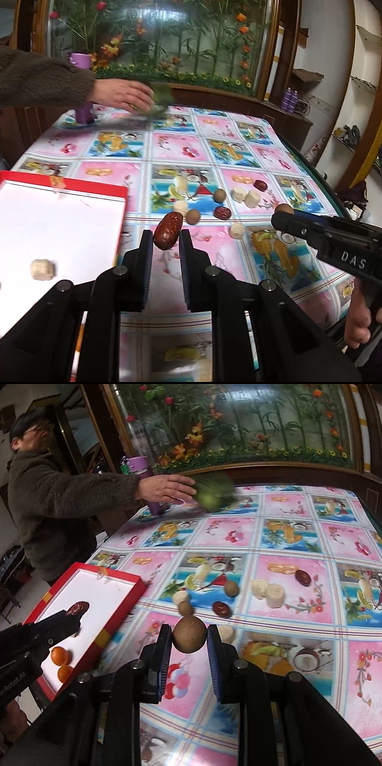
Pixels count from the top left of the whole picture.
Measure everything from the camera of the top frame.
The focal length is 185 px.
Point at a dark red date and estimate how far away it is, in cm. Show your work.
Position in the image: (167, 230)
Edge pixels: (156, 226), (178, 234)
Apparent size = √((178 − 156)² + (234 − 226)²) = 23 px
True size ≈ 1.5 cm
Distance from the camera = focal length × true size ÷ apparent size = 185 × 1.5 ÷ 23 = 12.1 cm
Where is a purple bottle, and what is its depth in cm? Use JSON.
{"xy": [83, 112], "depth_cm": 47.8}
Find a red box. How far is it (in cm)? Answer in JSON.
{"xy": [123, 220], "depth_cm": 25.4}
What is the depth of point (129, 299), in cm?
6.3
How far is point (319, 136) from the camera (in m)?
1.172
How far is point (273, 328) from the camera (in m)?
0.040
